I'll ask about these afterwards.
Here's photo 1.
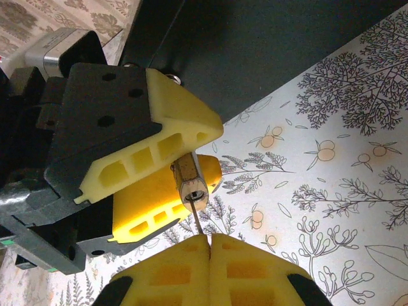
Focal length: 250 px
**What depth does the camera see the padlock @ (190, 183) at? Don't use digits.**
ten centimetres

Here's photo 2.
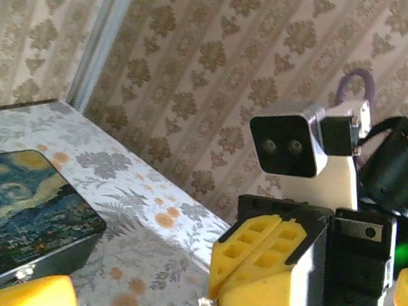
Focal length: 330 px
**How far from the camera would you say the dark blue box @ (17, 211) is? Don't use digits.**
forty-one centimetres

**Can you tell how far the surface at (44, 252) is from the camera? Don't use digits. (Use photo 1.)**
ten centimetres

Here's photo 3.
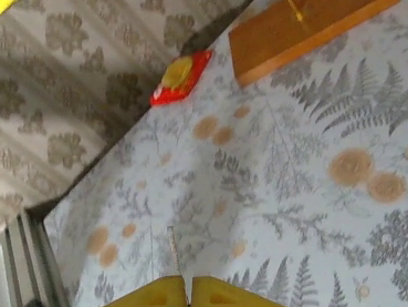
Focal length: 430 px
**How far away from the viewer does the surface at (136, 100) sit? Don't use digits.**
seventy-six centimetres

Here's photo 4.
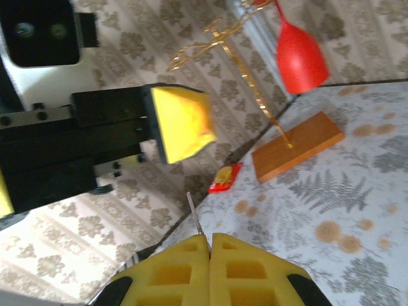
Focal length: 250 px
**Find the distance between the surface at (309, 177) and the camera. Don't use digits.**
fifty-two centimetres

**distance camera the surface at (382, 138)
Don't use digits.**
forty-seven centimetres

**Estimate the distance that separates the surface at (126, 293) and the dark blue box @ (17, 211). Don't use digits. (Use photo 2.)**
twenty centimetres

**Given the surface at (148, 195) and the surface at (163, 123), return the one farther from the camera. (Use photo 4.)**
the surface at (148, 195)

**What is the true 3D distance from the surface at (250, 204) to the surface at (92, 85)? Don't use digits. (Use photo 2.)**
seventy-five centimetres

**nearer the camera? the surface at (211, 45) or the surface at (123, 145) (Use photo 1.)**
the surface at (123, 145)

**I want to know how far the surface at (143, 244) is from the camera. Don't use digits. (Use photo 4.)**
seventy-five centimetres

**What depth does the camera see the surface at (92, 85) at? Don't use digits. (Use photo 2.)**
eighty-seven centimetres

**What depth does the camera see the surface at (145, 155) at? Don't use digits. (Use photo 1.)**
nine centimetres

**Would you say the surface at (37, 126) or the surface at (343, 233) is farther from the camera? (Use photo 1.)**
the surface at (343, 233)

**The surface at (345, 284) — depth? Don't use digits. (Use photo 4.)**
thirty-four centimetres

